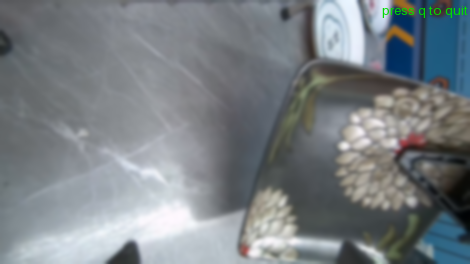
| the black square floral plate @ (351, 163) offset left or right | right 0.10 m |
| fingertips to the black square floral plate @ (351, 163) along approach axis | 0.10 m |
